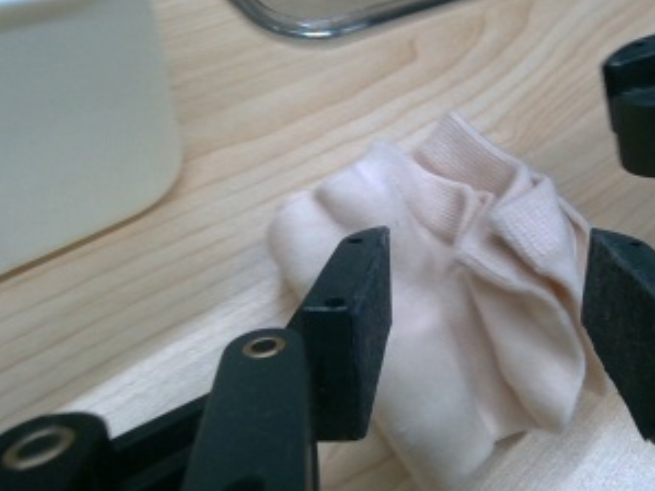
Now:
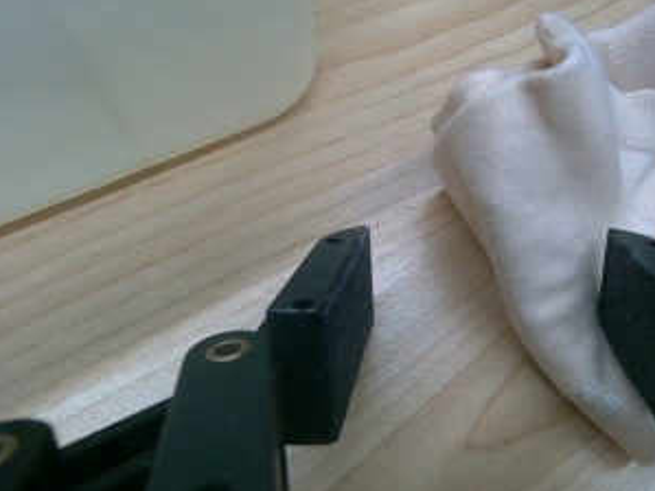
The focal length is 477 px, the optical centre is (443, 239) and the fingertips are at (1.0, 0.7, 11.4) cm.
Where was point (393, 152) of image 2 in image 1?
[256, 235]
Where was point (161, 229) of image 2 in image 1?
[33, 324]
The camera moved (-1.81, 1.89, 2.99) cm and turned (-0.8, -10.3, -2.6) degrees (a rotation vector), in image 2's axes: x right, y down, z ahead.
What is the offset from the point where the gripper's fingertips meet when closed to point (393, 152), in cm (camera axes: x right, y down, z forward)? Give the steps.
Same point in image 1: (256, 235)
Lens distortion: small
Without the rotation = (256, 235) rotated by (0.8, 10.3, 2.6) degrees = (350, 223)
Parallax in y = 223 - 152 = 71 px
Pixels from centre = 223 - 239 = -16 px
Depth = (focal length × move down - pixels from centre × move ahead) / parallax = (477 × 1.89 - (-16) × 2.99) / 71 = (901.53 - (-47.84)) / 71 = 949.37 / 71 = 13.4 cm
Right of the camera = (x - centre x) × depth / focal length = (393 - 443) × 13.4 / 477 = -1.4 cm
Down from the camera = (y - centre y) × depth / focal length = (152 - 239) × 13.4 / 477 = -2.4 cm
From the fingertips = (right, down, depth) - fingertips = (-1.4, -2.4, 13.4) - (1.0, 0.7, 11.4) = (-2.4, -3.1, 2.0) cm
Between the fingers? no
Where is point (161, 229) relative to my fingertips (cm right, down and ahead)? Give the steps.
Same point in image 1: (33, 324)
Lens distortion: small
Without the rotation = (33, 324) rotated by (0.8, 10.3, 2.6) degrees = (161, 293)
Parallax in y = 293 - 229 = 64 px
Pixels from centre = 293 - 239 = 54 px
Depth = (focal length × move down - pixels from centre × move ahead) / parallax = (477 × 1.89 - 54 × 2.99) / 64 = (901.53 - 161.46) / 64 = 740.07 / 64 = 11.6 cm
Right of the camera = (x - centre x) × depth / focal length = (161 - 443) × 11.6 / 477 = -6.9 cm
Down from the camera = (y - centre y) × depth / focal length = (229 - 239) × 11.6 / 477 = -0.2 cm
From the fingertips = (right, down, depth) - fingertips = (-6.9, -0.2, 11.6) - (1.0, 0.7, 11.4) = (-7.9, -0.9, 0.2) cm
Between the fingers? no
